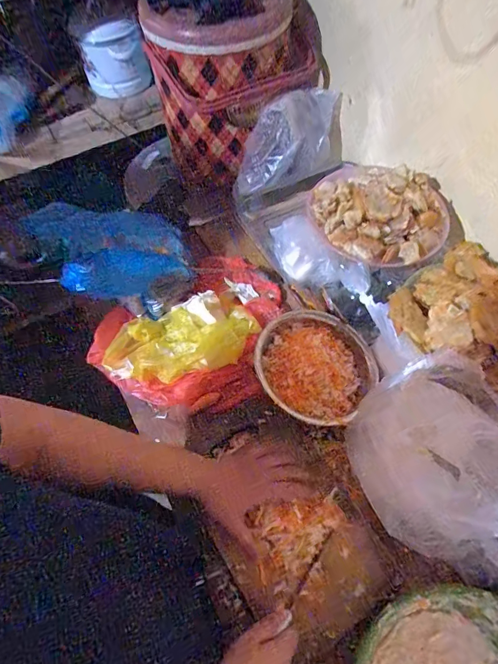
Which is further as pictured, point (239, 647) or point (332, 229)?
point (332, 229)

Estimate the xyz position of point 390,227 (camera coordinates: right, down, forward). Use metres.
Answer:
(0.206, -0.153, 0.567)

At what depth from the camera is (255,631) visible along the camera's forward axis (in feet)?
1.353

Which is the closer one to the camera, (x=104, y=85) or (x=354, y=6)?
(x=354, y=6)

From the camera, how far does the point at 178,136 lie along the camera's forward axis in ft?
2.703

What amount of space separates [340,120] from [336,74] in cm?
8.6

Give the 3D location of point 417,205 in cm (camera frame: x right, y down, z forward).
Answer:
(25.1, -18.8, 57.9)

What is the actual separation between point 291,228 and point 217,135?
0.299 meters

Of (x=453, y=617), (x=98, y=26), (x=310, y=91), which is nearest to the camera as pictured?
(x=453, y=617)

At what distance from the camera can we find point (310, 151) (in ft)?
2.769

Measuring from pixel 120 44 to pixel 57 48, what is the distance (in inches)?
6.71

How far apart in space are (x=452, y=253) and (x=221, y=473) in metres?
0.497

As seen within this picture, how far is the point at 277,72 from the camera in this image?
73.6 centimetres

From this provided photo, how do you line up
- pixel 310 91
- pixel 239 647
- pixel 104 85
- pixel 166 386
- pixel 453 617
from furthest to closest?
pixel 104 85 > pixel 310 91 > pixel 166 386 > pixel 453 617 > pixel 239 647

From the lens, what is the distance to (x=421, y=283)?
588 mm

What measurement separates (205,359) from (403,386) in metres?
0.284

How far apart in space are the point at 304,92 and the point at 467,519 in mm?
773

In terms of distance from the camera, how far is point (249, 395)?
0.601 meters

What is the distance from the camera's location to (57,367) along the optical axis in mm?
636

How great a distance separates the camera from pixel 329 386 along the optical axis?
1.806ft

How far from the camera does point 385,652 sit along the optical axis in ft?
1.463

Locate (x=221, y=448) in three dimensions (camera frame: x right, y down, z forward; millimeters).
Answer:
(-39, 169, 566)

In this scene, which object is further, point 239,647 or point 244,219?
point 244,219
